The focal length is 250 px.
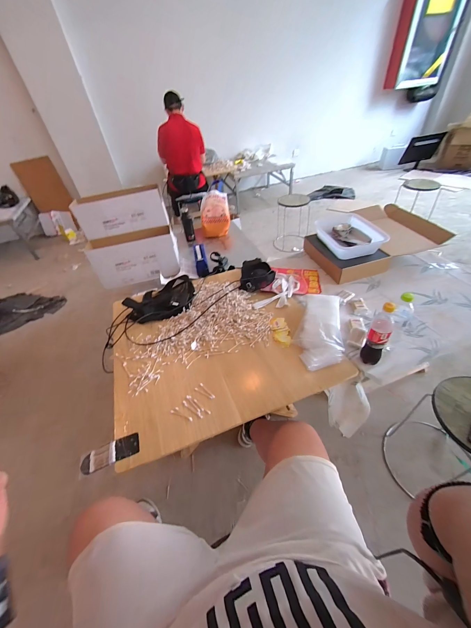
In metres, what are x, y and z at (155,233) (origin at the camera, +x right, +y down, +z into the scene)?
(-0.411, -0.411, 1.276)

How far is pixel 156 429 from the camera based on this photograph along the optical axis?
0.73m

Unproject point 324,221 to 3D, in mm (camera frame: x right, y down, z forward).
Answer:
(461, -479, 1291)

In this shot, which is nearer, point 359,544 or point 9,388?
point 359,544

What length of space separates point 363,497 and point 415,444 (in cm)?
37.3

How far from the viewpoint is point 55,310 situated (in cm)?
197.0

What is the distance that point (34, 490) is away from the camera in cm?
106.8

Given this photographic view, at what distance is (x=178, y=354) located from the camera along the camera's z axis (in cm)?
92.0

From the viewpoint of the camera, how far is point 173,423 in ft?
2.41

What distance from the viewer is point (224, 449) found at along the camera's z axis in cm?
112.5

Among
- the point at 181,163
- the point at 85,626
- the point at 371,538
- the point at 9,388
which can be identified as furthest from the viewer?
the point at 181,163

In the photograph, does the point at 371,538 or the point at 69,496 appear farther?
the point at 69,496

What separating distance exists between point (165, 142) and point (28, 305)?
174.4 centimetres

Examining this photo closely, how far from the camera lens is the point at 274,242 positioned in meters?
2.36

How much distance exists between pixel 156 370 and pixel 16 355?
1.30m

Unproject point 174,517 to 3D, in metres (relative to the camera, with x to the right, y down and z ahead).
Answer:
(-0.248, 0.821, 1.004)

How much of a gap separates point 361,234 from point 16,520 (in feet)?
6.18

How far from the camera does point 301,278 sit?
3.808 ft

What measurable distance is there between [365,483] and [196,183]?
232.3 centimetres

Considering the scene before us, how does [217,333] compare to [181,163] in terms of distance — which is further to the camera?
[181,163]

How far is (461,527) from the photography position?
19.3 centimetres

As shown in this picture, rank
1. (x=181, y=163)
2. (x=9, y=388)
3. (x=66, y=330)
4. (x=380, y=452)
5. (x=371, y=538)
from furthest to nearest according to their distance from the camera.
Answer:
(x=181, y=163), (x=66, y=330), (x=9, y=388), (x=380, y=452), (x=371, y=538)

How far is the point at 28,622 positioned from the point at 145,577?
868 millimetres
